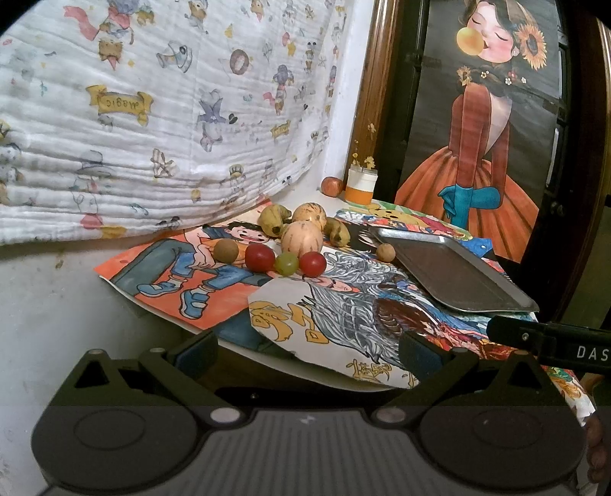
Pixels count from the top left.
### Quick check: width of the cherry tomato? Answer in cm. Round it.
Approx. 3 cm

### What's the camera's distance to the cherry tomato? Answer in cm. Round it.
Approx. 30 cm

